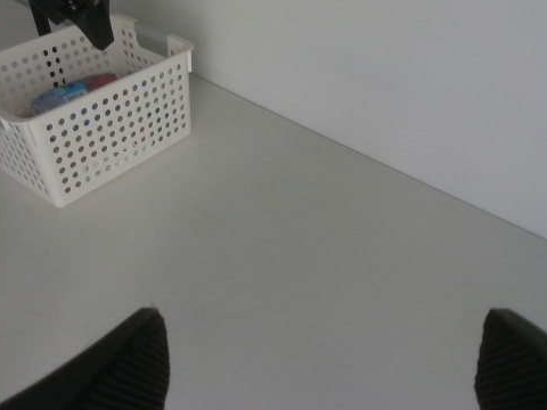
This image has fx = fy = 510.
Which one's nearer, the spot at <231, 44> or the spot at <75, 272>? the spot at <75, 272>
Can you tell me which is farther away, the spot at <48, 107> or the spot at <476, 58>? the spot at <48, 107>
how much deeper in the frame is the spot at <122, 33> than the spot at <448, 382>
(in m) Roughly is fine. around 0.32 m
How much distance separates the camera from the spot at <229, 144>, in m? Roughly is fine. around 0.81 m
